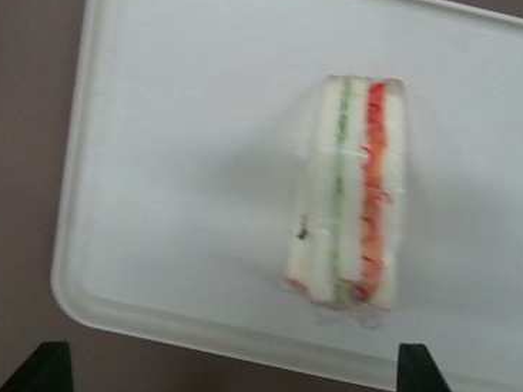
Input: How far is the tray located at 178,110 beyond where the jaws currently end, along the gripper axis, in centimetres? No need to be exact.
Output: The tray located at 178,110: 21 cm.
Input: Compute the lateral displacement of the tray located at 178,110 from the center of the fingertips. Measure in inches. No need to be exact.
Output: Something like 2 in to the left.
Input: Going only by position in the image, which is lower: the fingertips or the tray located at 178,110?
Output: The fingertips are lower in the image.
